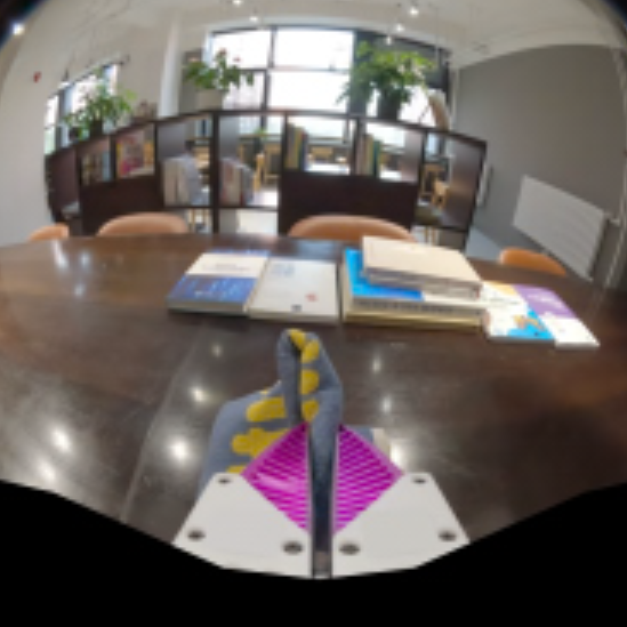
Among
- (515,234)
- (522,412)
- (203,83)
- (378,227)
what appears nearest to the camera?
(522,412)

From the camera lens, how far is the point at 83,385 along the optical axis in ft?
1.071

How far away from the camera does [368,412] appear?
1.154ft

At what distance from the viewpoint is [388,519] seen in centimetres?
7.3

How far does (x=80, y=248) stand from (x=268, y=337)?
791 mm

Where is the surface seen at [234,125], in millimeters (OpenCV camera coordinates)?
(-494, -1159, 1541)

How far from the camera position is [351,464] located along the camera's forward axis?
108 millimetres

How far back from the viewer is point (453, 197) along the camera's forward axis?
68.15 inches

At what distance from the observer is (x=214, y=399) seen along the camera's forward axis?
35.0 cm

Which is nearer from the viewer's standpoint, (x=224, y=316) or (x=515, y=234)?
(x=224, y=316)

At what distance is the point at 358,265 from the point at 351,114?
118.0 centimetres

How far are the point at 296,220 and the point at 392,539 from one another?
160.6cm

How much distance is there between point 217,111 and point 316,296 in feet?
4.514

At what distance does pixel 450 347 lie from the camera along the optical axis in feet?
1.520

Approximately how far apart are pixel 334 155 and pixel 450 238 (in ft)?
11.588

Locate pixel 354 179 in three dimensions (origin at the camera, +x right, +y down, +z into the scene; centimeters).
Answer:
(21.0, -68.9, 143.2)

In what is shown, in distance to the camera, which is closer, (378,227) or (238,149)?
(378,227)

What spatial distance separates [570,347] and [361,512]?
67.5cm

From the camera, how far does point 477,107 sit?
11.468 ft

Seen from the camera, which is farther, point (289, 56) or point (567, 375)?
point (289, 56)

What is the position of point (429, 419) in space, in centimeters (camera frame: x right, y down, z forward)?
(14.6, 13.5, 34.2)

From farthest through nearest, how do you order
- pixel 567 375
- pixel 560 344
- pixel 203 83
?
pixel 203 83 > pixel 560 344 > pixel 567 375

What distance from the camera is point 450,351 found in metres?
0.458
